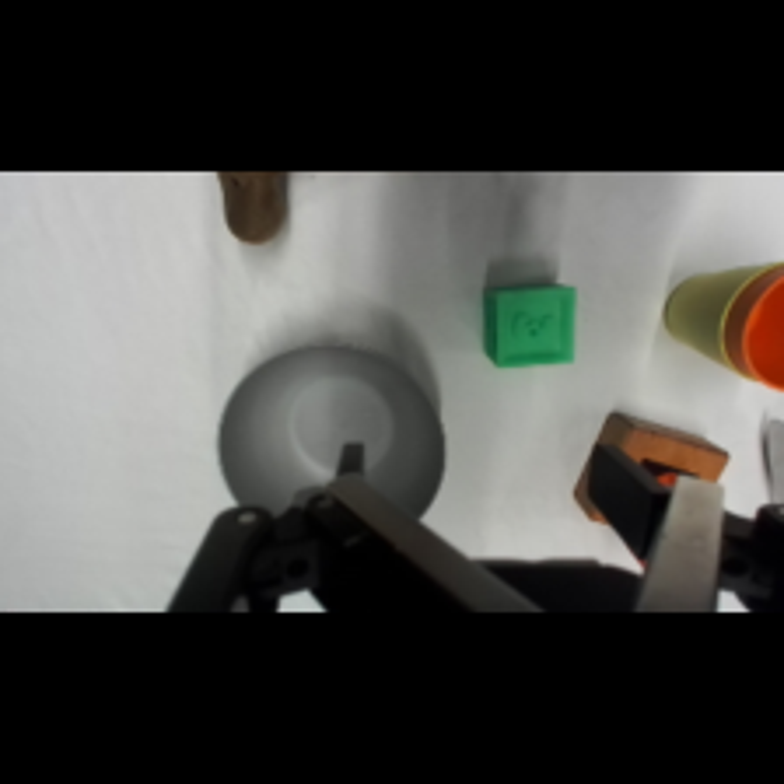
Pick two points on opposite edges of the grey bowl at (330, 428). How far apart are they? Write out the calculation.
Real size ≈ 17.0 cm
Opposite edges: (222, 426), (442, 432)
Apparent size = sqrt((442 - 222)^2 + (432 - 426)^2) = 220 px
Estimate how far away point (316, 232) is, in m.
0.334
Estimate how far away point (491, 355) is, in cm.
32.4
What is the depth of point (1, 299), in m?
0.350
